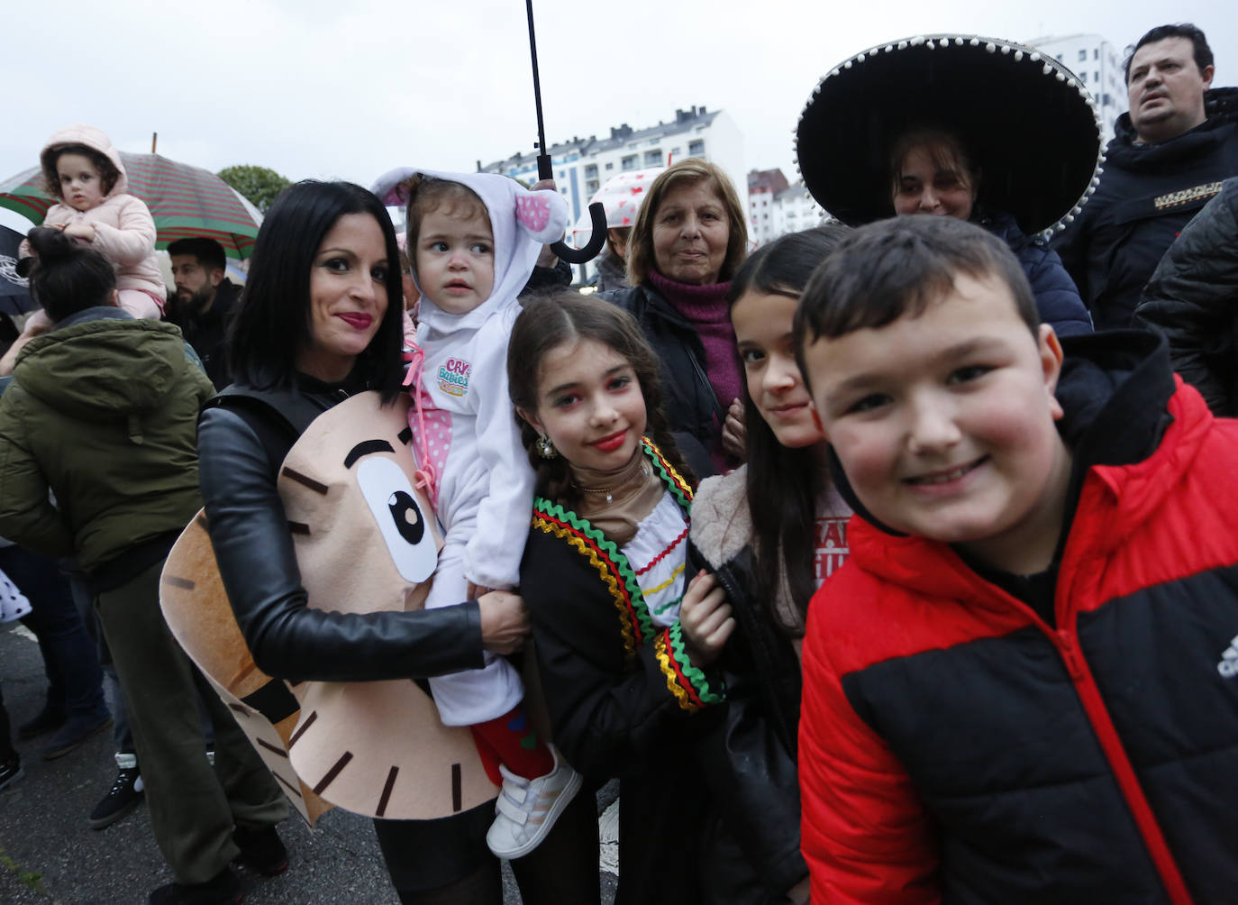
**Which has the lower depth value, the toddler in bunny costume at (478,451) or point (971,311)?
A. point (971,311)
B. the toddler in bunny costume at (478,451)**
A

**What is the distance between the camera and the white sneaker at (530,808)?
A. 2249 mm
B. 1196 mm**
B

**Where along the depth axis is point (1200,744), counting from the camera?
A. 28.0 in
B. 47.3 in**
A

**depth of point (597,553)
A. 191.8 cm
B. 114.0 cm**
B

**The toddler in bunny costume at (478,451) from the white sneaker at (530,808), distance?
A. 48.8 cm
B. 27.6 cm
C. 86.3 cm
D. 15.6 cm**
A

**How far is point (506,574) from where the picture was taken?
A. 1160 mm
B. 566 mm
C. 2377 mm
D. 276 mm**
A

